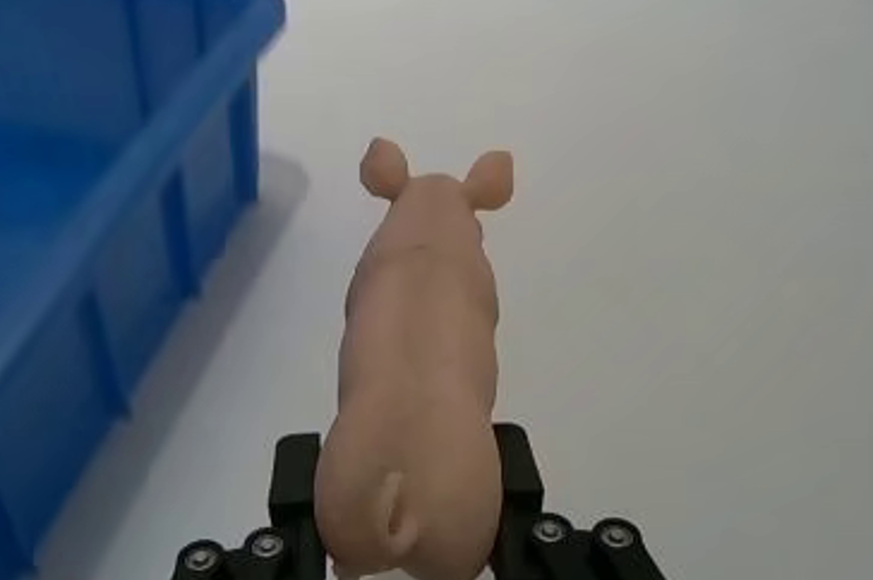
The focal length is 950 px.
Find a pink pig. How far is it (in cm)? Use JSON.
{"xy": [408, 478], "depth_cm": 14.9}
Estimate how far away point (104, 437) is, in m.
0.248
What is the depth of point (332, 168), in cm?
34.3
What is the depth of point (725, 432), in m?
0.266
